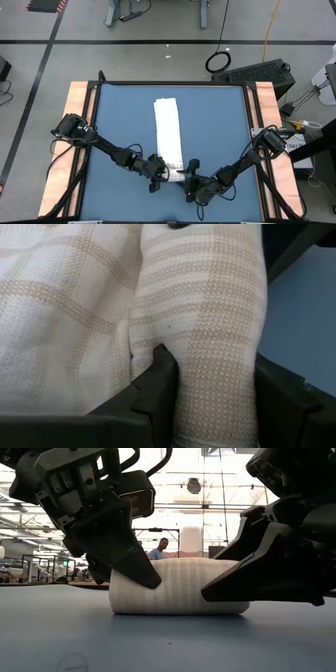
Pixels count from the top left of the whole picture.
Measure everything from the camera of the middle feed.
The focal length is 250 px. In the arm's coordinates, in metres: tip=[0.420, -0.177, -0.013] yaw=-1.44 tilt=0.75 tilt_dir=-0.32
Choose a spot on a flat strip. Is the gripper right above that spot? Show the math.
Flat strip: pixel (27, 296)
Where the gripper would land: (207, 365)
Offset right in the image ~ -0.073 m
Offset up in the image ~ 0.022 m
Image right, in the arm's axes = (cos(yaw), sin(yaw)) = (cos(-1.44), sin(-1.44)) = (0.130, -0.991)
Image up, in the arm's axes = (-sin(yaw), cos(yaw)) = (0.991, 0.130)
Move = offset right * image right + offset up * image up = -0.073 * (0.130, -0.991) + 0.022 * (0.991, 0.130) = (0.012, 0.075) m
New position = tip + move = (0.420, -0.177) + (0.012, 0.075) = (0.432, -0.102) m
Distance to move = sqrt(0.012**2 + 0.075**2) = 0.076 m
Lined up (within 0.02 m)? 0.076 >= 0.02, so no
